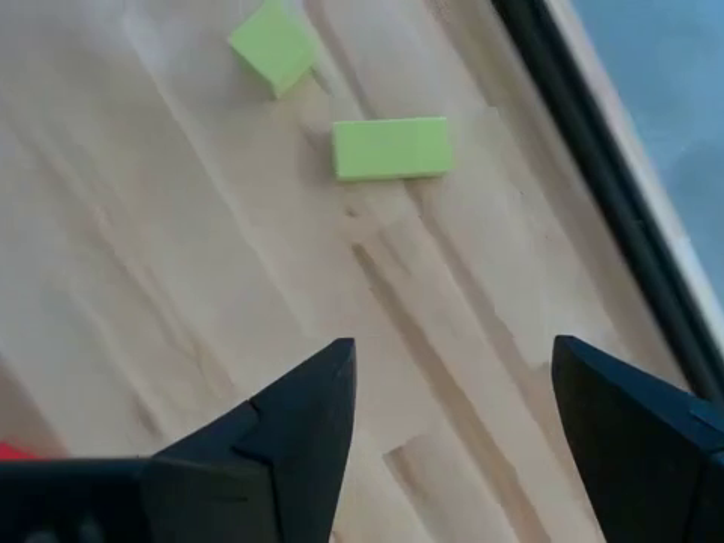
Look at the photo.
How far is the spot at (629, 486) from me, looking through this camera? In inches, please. about 2.8 in
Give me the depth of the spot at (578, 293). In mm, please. about 286 mm
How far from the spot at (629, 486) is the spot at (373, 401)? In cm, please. about 21.5 cm
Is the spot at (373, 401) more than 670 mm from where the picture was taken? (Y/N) N
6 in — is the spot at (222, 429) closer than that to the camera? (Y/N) Y
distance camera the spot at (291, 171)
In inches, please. about 10.7 in
